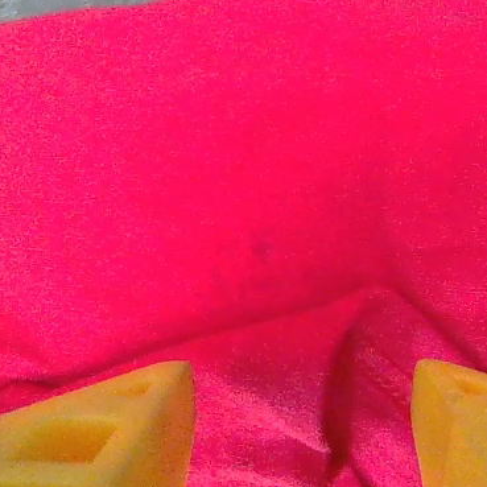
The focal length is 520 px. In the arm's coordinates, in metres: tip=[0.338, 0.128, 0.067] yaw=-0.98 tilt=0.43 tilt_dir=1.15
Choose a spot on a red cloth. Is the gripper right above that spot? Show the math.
Red cloth: pixel (305, 188)
Where the gripper would land: (321, 349)
Offset right in the picture ≈ -0.007 m
Offset up in the picture ≈ 0.033 m
Picture right, in the arm's axes = (cos(yaw), sin(yaw)) = (cos(-0.98), sin(-0.98)) = (0.557, -0.830)
Picture up, in the arm's axes = (-sin(yaw), cos(yaw)) = (0.830, 0.557)
Move = offset right · picture right + offset up · picture up = -0.007 · (0.557, -0.830) + 0.033 · (0.830, 0.557) = (0.023, 0.024) m
New position = tip + move = (0.338, 0.128) + (0.023, 0.024) = (0.361, 0.152) m
Length of the move = √(0.023² + 0.024²) = 0.033 m
Lined up (within 0.02 m)? 0.033 ≥ 0.02, so no
